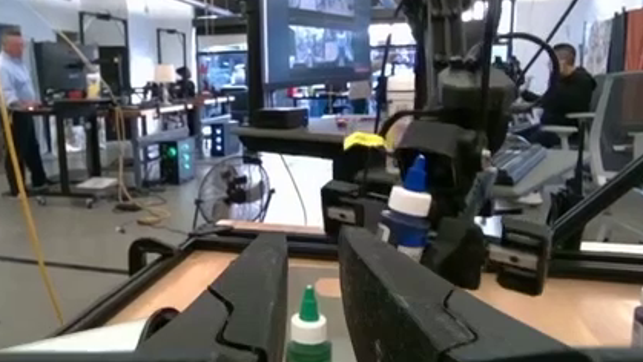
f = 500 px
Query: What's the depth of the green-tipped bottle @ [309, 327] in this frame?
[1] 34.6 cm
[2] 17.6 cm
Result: 1
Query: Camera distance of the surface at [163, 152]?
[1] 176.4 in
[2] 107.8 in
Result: 1
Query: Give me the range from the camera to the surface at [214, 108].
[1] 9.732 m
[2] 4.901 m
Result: 2
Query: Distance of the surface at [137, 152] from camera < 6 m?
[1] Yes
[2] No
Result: 1
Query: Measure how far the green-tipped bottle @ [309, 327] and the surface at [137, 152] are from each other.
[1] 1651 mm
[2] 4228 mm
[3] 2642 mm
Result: 2
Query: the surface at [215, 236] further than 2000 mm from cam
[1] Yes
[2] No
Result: 2
